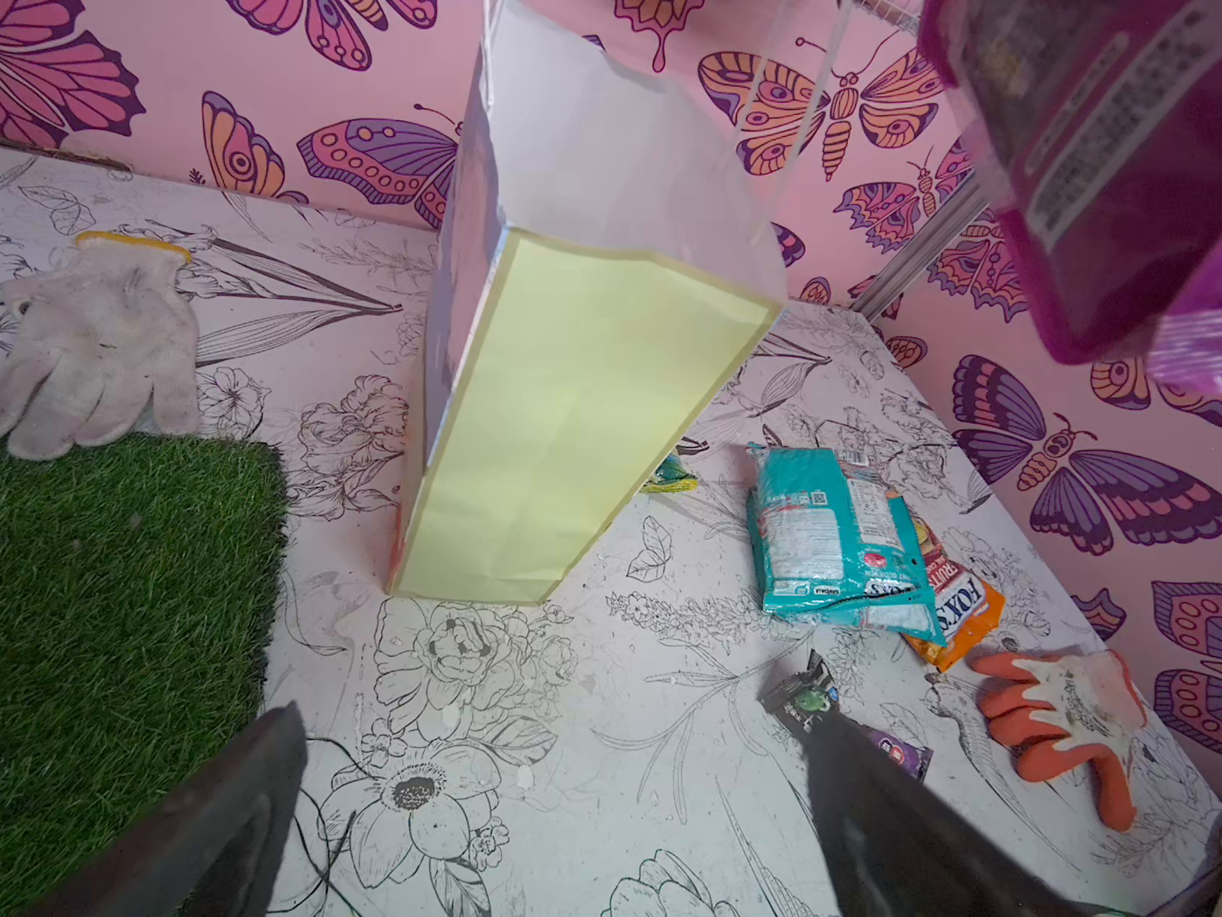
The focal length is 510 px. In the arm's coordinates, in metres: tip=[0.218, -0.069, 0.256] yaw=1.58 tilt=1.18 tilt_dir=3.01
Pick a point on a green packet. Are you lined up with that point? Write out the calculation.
Green packet: at (837, 555)
Where the gripper would land if it went straight down: (393, 852)
Error right in the image ≈ 0.331 m
Error up in the image ≈ 0.190 m
Image right, in the arm's axes = (cos(yaw), sin(yaw)) = (cos(1.58), sin(1.58)) = (-0.009, 1.000)
Image up, in the arm's axes = (-sin(yaw), cos(yaw)) = (-1.000, -0.009)
Move = error right × image right + error up × image up = 0.331 × (-0.009, 1.000) + 0.190 × (-1.000, -0.009) = (-0.193, 0.329) m
Target = tip + move = (0.218, -0.069) + (-0.193, 0.329) = (0.025, 0.260) m
Length of the move = √((-0.193)² + 0.329²) = 0.381 m
Lined up (within 0.02 m)? 0.381 ≥ 0.02, so no
